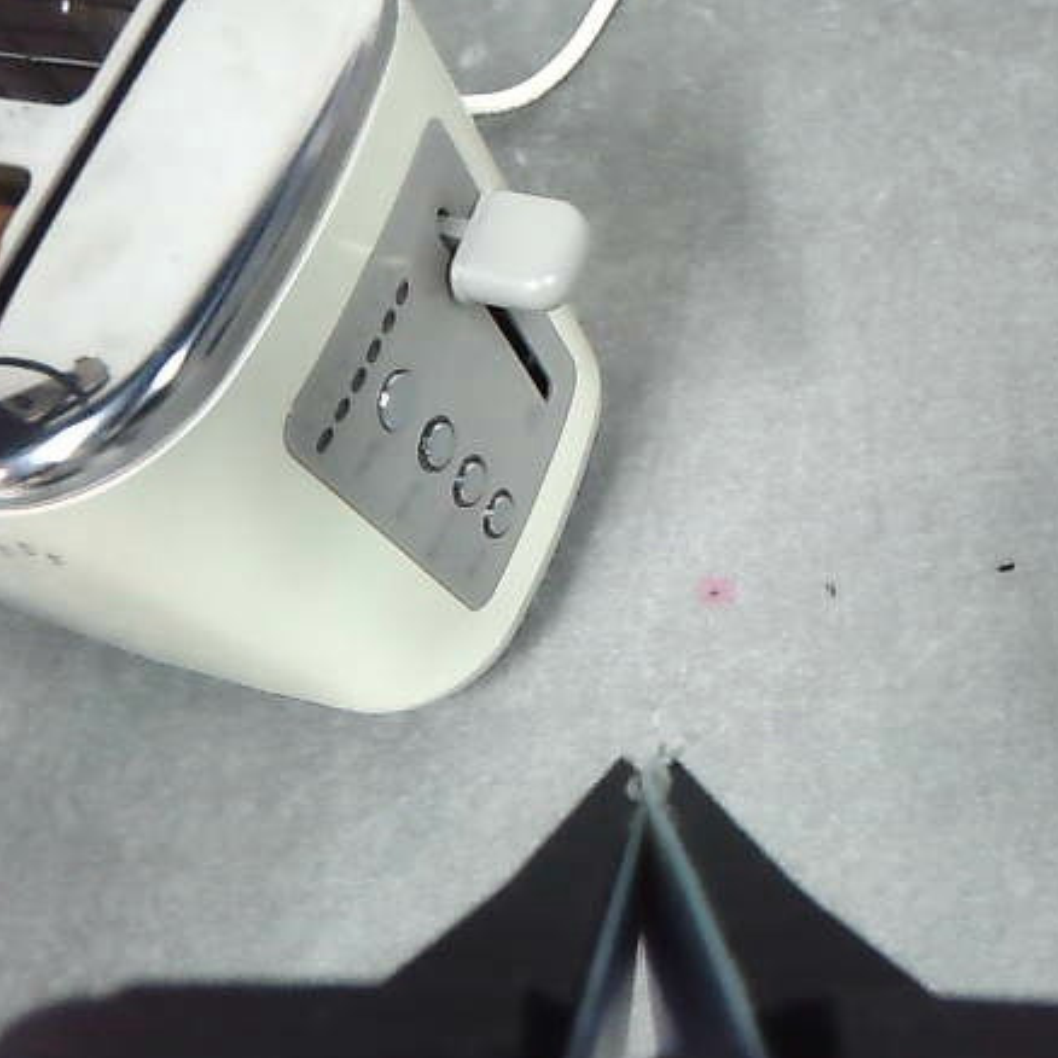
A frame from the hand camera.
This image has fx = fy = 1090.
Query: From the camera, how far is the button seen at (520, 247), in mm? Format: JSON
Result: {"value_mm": 244}
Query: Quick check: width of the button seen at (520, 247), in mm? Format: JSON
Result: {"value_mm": 29}
